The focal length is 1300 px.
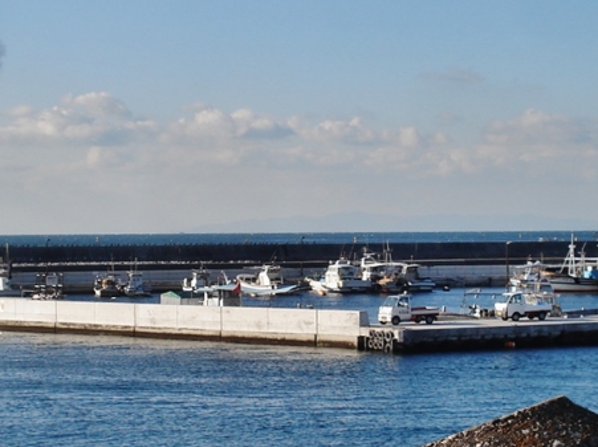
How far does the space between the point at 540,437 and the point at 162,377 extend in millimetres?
56201

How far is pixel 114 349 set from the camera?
72.3 m

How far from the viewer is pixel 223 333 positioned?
75.2 metres

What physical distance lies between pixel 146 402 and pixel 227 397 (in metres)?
3.41

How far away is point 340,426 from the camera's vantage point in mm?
44918

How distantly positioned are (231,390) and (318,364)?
10759 millimetres

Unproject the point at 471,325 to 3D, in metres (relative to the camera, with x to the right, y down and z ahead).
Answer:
(9.81, 5.83, 74.41)

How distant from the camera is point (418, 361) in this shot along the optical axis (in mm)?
66030

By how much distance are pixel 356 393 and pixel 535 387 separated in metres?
8.23

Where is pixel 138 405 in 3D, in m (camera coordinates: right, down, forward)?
(-6.17, 6.99, 49.98)

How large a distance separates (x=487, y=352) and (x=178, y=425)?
29930mm

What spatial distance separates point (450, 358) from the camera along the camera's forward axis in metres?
67.6

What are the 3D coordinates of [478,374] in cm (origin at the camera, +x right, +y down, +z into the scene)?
(836, 707, 6107)

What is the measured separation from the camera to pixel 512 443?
3.58m

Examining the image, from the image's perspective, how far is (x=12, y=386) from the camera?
56809 mm

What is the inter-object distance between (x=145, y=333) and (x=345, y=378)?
22652 mm

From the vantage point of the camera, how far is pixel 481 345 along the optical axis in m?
72.5

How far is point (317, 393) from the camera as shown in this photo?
5391cm
